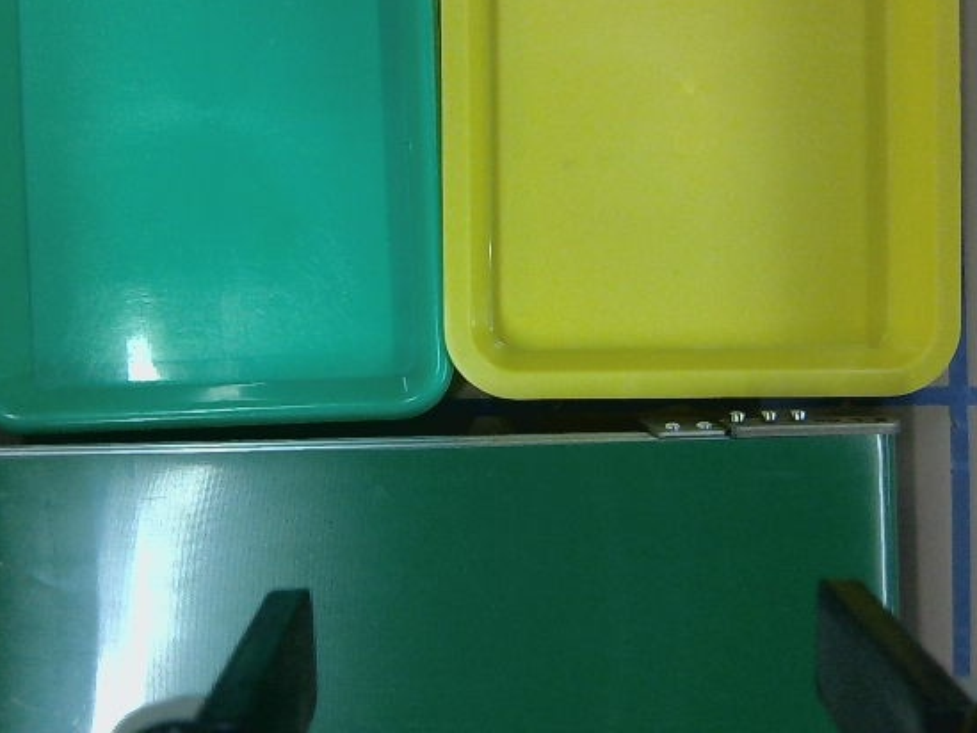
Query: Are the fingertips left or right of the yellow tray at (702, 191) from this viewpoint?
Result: left
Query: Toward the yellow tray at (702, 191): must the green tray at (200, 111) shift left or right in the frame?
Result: right
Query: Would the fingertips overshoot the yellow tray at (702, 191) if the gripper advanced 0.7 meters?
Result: yep
